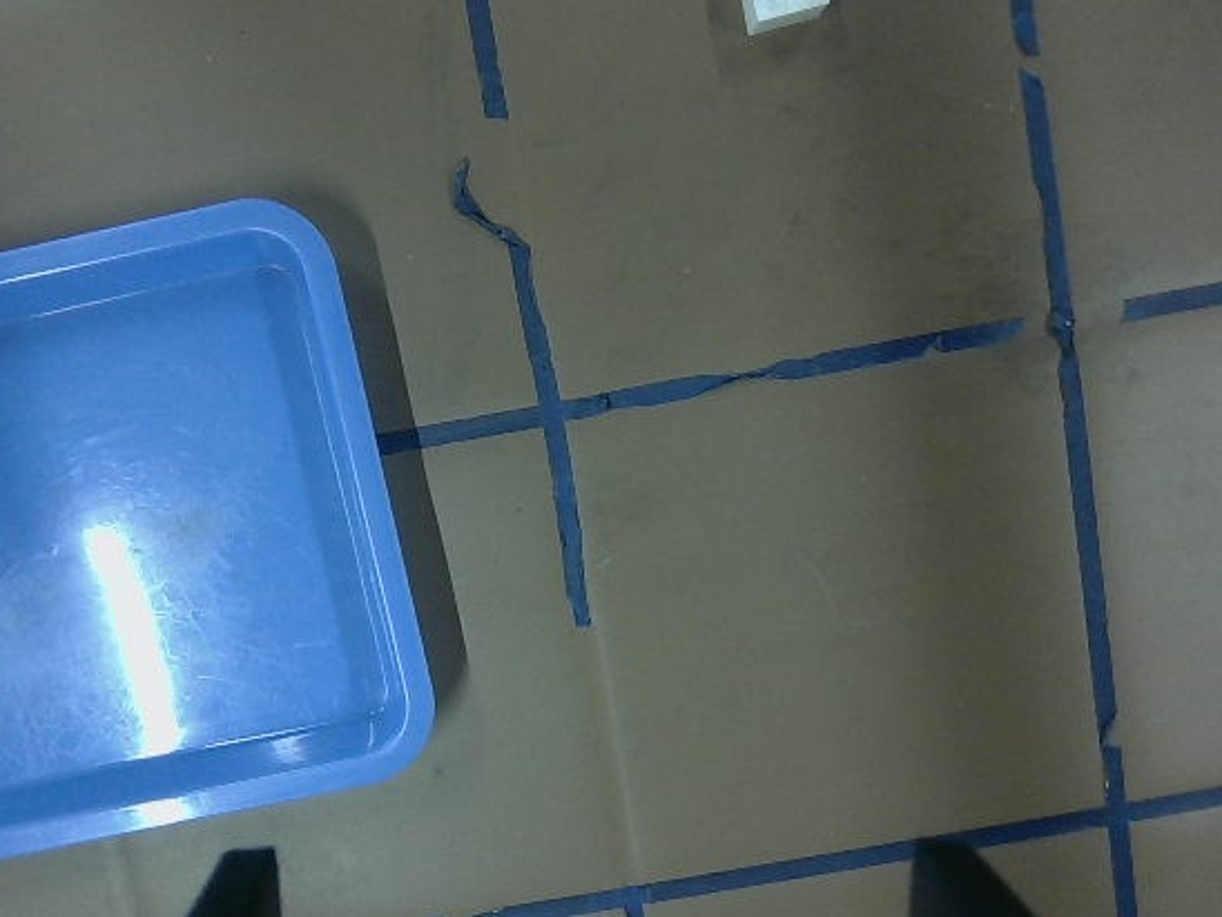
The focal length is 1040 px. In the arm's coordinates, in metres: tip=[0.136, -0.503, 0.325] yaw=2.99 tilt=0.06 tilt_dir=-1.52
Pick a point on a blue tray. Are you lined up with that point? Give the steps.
Blue tray: at (103, 592)
Going straight down, the gripper lands at: (550, 580)
Offset right in the picture ≈ -0.212 m
Offset up in the picture ≈ -0.001 m
Picture right, in the arm's axes = (cos(yaw), sin(yaw)) = (cos(2.99), sin(2.99)) = (-0.989, 0.151)
Picture up, in the arm's axes = (-sin(yaw), cos(yaw)) = (-0.151, -0.989)
Move = offset right × picture right + offset up × picture up = -0.212 × (-0.989, 0.151) + (-0.001) × (-0.151, -0.989) = (0.210, -0.031) m
New position = tip + move = (0.136, -0.503) + (0.210, -0.031) = (0.346, -0.534) m
Length of the move = √(0.210² + (-0.031)²) = 0.212 m
Lined up (within 0.02 m)? 0.212 ≥ 0.02, so no
